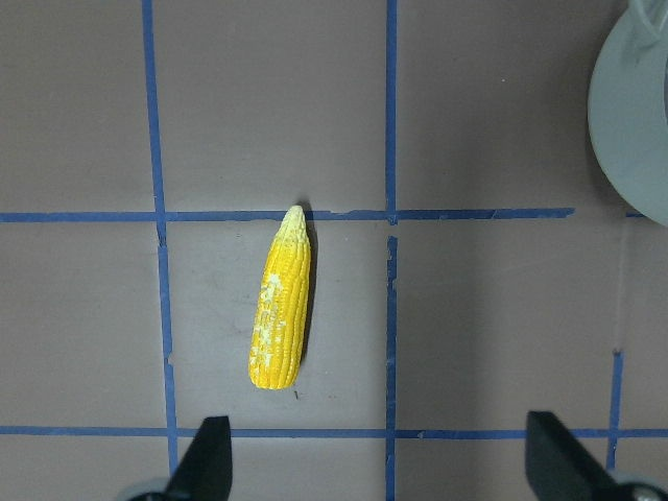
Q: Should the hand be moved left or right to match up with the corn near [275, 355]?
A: The answer is left.
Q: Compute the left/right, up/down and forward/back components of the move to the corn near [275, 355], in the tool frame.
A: Shift 75 mm to the left, 78 mm down and 304 mm forward.
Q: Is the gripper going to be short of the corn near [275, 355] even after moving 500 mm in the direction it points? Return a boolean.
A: False
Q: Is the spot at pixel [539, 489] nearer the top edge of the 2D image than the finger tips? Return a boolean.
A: False.
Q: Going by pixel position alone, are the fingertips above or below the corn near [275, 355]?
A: In the shot, the fingertips are below the corn near [275, 355].
